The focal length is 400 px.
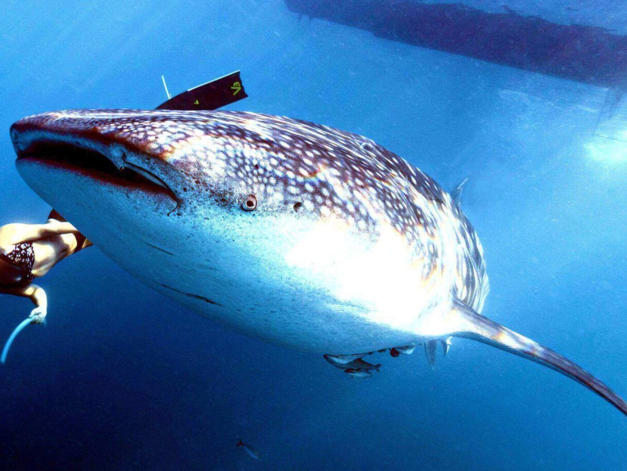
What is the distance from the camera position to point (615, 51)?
13850 millimetres

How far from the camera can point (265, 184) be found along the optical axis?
1309 millimetres

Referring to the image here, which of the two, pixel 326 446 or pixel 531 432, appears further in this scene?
pixel 531 432

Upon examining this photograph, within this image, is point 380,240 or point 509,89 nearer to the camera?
point 380,240

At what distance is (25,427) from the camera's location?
7279 mm

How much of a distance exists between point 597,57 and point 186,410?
55.9 ft

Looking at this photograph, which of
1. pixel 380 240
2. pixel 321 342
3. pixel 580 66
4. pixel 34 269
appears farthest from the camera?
pixel 580 66

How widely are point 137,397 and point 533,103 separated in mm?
24376

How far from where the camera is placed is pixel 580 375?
2.70 metres

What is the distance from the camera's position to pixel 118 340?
822 cm

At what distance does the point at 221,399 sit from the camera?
8.18 m

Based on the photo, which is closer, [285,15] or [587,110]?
[587,110]

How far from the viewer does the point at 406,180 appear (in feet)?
9.52

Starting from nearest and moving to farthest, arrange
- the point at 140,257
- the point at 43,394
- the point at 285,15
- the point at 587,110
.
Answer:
the point at 140,257
the point at 43,394
the point at 587,110
the point at 285,15

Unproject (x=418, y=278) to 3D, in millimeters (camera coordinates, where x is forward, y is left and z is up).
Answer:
(2170, -558, -229)

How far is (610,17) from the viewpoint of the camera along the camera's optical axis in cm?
1276

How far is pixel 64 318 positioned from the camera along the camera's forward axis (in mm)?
8417

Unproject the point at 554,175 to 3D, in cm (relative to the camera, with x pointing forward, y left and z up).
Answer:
(3871, -2256, 560)

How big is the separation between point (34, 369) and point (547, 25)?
720 inches

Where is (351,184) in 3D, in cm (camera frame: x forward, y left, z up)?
(172, -16, 22)

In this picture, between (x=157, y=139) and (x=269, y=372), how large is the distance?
8.30m

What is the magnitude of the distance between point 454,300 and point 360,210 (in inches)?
56.1

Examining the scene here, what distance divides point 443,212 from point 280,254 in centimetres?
233
